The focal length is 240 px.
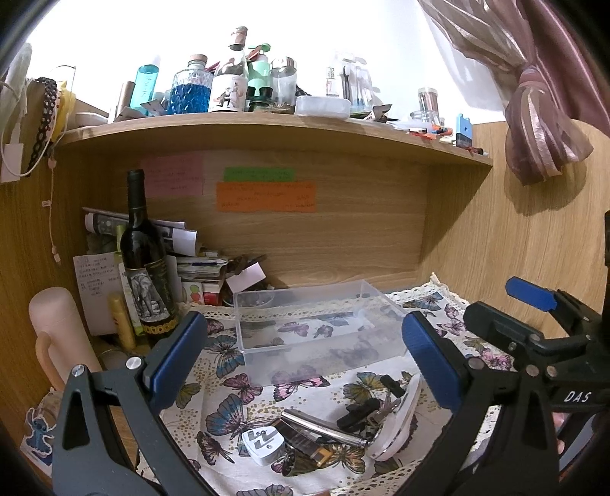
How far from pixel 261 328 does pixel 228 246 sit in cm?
18.5

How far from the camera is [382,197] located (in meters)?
0.533

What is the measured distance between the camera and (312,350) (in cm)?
27.1

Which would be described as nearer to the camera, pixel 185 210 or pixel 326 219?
pixel 185 210

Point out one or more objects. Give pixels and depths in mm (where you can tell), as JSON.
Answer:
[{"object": "dark wine bottle", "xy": [146, 267], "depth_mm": 265}, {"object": "pink flask", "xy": [56, 327]}, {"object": "white plug", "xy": [263, 443], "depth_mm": 165}, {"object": "clear plastic box", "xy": [316, 324]}, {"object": "metal rod", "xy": [323, 422], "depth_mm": 217}, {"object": "lighter", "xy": [316, 451]}]

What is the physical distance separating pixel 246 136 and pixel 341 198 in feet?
0.888

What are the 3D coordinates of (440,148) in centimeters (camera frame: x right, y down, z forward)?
(21.4, -15.5, 30.1)

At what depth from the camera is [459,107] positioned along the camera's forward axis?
42.9cm

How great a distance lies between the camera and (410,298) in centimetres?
51.5

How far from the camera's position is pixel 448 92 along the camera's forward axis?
44.6cm

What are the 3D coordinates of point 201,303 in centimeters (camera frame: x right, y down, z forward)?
(-18.3, 10.0, 37.7)

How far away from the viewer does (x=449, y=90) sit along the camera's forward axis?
17.44 inches

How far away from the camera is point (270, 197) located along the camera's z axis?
18.60 inches

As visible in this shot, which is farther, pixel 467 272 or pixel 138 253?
pixel 467 272

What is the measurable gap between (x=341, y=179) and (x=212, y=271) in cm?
32.8

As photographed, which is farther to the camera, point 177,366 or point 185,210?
point 185,210

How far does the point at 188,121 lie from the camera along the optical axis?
215mm

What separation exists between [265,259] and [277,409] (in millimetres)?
317
